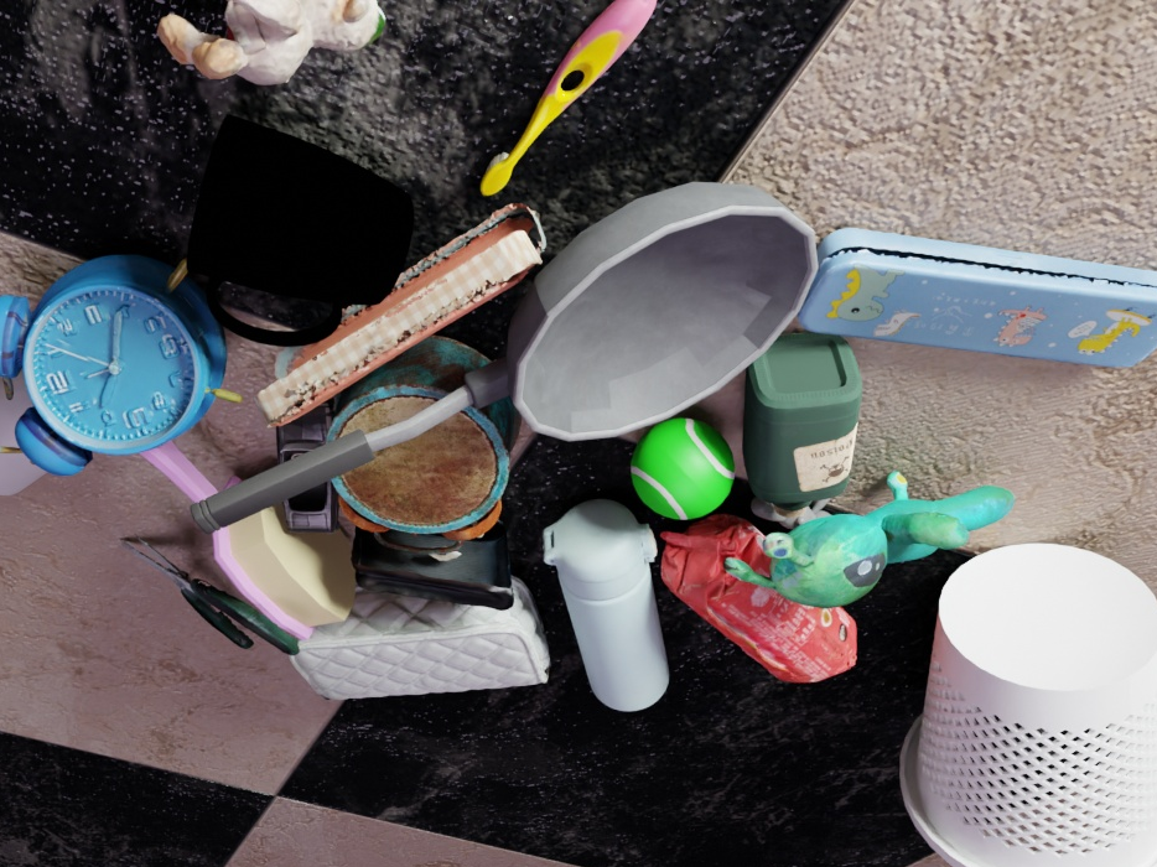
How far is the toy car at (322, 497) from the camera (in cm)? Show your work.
Opposite edges: (317, 406), (324, 532)
Actual size: about 8.4 cm
Size in the image = sqrt((324 - 317)^2 + (532 - 406)^2) = 126 px
Focal length: about 1140 px
Depth = focal length * actual size / size in the image = 1140 * 8.4 / 126 = 76.0 cm
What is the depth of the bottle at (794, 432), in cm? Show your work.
Opposite edges: (805, 331), (789, 511)
Actual size: about 11.2 cm
Size in the image = sqrt((805 - 789)^2 + (511 - 331)^2) = 181 px
Depth = focal length * actual size / size in the image = 1140 * 11.2 / 181 = 70.5 cm
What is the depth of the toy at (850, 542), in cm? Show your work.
Opposite edges: (724, 566), (1013, 496)
Actual size: about 19.3 cm
Size in the image = sqrt((1013 - 724)^2 + (566 - 496)^2) = 297 px
Depth = focal length * actual size / size in the image = 1140 * 19.3 / 297 = 74.1 cm
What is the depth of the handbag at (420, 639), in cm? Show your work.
Opposite edges: (291, 657), (544, 635)
Actual size: about 20.1 cm
Size in the image = sqrt((544 - 291)^2 + (657 - 635)^2) = 254 px
Depth = focal length * actual size / size in the image = 1140 * 20.1 / 254 = 90.2 cm
